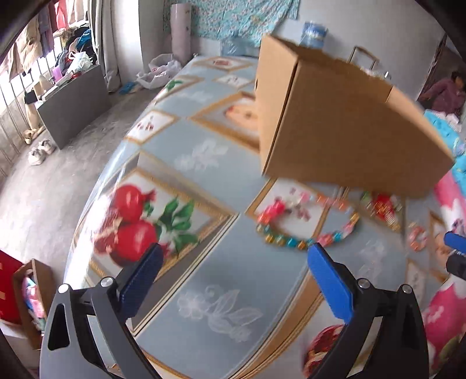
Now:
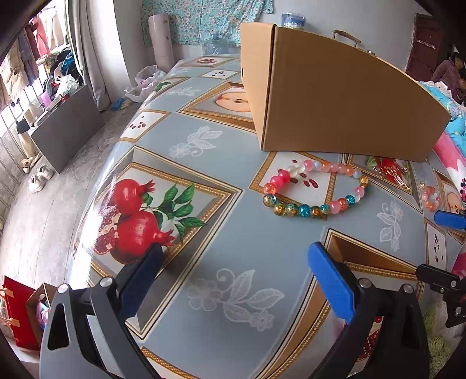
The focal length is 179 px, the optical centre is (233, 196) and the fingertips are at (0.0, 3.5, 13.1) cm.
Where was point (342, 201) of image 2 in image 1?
[329, 236]
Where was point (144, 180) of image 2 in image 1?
[147, 187]
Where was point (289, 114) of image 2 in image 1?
[295, 148]
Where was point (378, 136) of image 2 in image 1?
[378, 175]
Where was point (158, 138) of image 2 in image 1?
[164, 146]
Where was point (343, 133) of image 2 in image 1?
[344, 170]
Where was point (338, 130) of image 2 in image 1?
[340, 166]
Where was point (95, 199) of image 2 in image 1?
[98, 197]
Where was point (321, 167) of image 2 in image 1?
[316, 200]
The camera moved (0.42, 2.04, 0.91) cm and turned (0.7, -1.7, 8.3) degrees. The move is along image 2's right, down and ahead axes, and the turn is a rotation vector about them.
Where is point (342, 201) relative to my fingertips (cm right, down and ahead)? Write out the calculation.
Same point in image 1: (329, 236)
Lens distortion: too large to triangulate
Depth ≈ 12.6 cm
Right of the camera ≈ 8.8 cm
Down from the camera ≈ 0.4 cm
Offset = (right, down, depth) - fingertips = (8.8, 0.4, 12.6) - (0.0, 3.5, 13.1) = (8.8, -3.1, -0.5) cm
If I closed now, would that point be between the fingertips? no
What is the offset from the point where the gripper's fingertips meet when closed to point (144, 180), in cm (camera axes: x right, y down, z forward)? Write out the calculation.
Same point in image 1: (147, 187)
Lens distortion: too large to triangulate
Depth ≈ 14.8 cm
Right of the camera ≈ -8.0 cm
Down from the camera ≈ -1.5 cm
Offset = (right, down, depth) - fingertips = (-8.0, -1.5, 14.8) - (0.0, 3.5, 13.1) = (-8.0, -5.0, 1.7) cm
If I closed now, would that point be between the fingertips? no
